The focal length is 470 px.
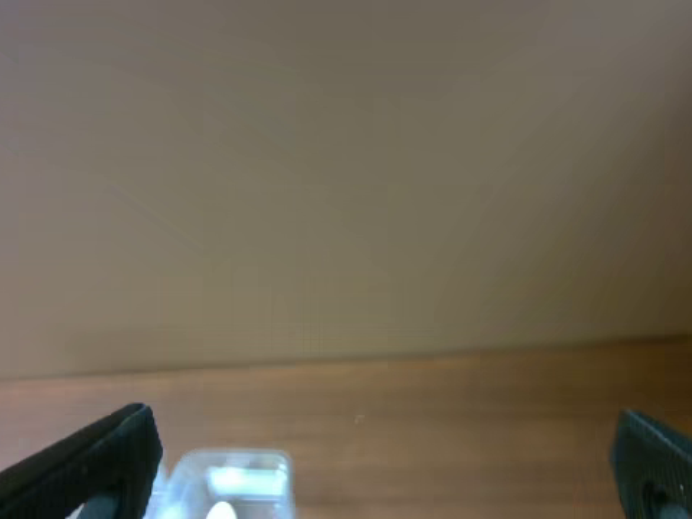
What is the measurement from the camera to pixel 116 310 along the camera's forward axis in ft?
2.29

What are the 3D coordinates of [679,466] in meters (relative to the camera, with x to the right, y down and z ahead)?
(0.053, 0.033, 0.069)

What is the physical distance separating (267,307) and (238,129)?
0.27m

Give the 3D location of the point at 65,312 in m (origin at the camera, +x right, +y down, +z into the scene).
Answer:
(-0.399, 0.075, 0.699)

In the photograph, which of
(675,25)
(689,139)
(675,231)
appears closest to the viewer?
(675,25)

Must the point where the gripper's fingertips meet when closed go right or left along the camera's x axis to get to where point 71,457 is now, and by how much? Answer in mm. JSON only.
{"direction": "left", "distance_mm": 49}

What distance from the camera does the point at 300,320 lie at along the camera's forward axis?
0.71 m

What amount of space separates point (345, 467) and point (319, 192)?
0.36 m

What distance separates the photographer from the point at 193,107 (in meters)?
0.51

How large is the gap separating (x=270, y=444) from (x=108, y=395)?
0.933ft

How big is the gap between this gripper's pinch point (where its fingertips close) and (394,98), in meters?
0.46

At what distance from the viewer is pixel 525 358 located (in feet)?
2.40

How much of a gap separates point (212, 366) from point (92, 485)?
0.73m

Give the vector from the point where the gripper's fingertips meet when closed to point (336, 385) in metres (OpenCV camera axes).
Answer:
(-0.021, 0.160, 0.633)

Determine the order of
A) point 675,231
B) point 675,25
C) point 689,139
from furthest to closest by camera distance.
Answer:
point 675,231, point 689,139, point 675,25

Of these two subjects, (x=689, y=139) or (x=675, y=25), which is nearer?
(x=675, y=25)

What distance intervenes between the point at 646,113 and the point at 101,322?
0.77 m

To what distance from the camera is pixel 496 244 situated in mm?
619

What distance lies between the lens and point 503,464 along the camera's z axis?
23.46 inches

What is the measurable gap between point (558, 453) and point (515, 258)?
0.27 m

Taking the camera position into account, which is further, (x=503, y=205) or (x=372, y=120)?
(x=503, y=205)

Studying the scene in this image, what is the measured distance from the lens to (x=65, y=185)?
571 millimetres

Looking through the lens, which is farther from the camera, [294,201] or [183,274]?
[183,274]

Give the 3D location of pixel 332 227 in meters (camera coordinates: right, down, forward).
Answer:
(-0.016, -0.042, 0.603)

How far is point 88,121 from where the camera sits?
0.52 m

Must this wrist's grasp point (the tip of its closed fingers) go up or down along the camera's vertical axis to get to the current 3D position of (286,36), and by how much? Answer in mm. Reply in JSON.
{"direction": "up", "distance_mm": 253}

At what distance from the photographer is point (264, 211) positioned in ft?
1.94
